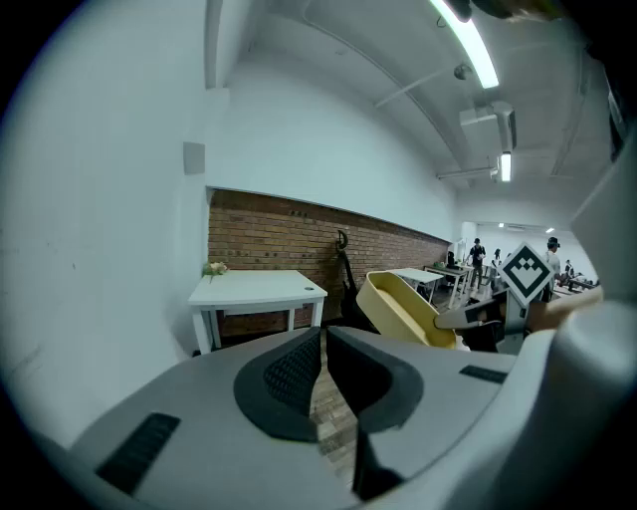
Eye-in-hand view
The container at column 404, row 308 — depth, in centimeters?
25.4 centimeters.
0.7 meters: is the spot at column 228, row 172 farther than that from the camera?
Yes.
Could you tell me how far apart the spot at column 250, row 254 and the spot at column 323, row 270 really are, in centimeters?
78.8 centimeters.
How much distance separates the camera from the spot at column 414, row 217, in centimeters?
225.1 centimeters.
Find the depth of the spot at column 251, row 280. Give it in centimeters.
102.9 centimeters.
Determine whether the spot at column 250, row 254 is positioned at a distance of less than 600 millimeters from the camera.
No.
